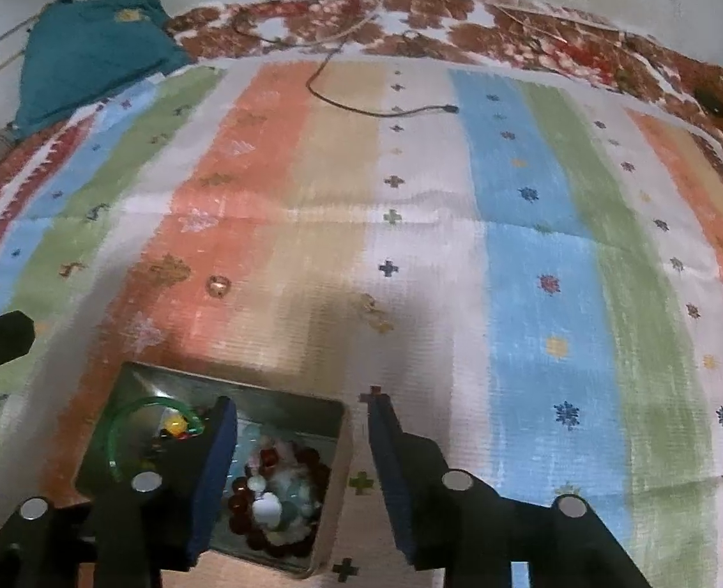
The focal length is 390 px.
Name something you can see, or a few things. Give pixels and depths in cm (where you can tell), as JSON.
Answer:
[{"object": "small ring", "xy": [218, 284]}, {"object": "green bangle", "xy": [112, 440]}, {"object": "shallow metal tin", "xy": [157, 378], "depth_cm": 21.0}]

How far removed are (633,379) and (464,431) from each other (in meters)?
0.159

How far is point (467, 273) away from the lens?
1.035ft

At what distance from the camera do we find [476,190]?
1.245 feet

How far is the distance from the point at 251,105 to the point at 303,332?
0.383m

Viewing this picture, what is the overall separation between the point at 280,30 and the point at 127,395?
2.584 ft

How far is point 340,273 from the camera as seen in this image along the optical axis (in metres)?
0.321

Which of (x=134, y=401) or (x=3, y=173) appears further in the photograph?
(x=3, y=173)

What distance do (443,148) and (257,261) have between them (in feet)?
0.821

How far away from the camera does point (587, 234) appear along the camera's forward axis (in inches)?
13.55

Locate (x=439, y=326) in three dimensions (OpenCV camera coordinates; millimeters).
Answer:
(58, 23, 289)

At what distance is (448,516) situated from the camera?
6.9cm

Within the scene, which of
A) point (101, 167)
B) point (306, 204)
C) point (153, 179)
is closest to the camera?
point (306, 204)

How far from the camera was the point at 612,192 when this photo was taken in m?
0.391

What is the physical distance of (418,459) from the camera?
0.086 m

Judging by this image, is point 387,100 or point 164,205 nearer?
point 164,205

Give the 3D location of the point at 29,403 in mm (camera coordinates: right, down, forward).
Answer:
(-277, 91, 234)

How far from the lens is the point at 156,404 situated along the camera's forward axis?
0.746ft
